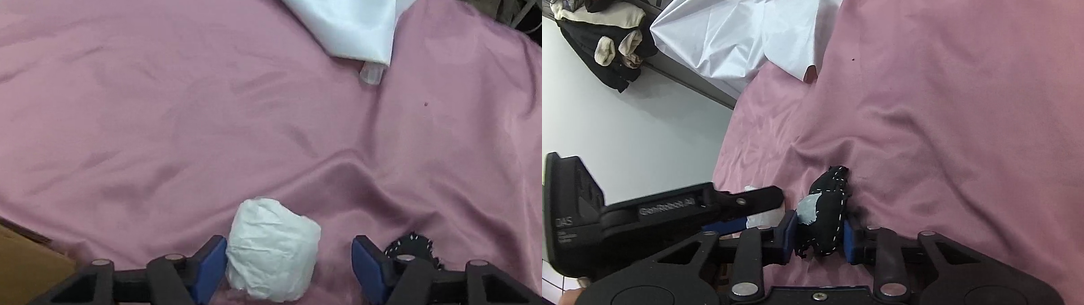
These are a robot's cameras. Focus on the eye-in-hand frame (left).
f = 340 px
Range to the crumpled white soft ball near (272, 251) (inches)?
Approximately 5.7 inches
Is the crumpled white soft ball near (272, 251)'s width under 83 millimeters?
Yep
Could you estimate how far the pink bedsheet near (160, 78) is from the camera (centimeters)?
Approximately 20.2 centimeters
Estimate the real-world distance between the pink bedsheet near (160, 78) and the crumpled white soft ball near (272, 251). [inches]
Approximately 5.3 inches
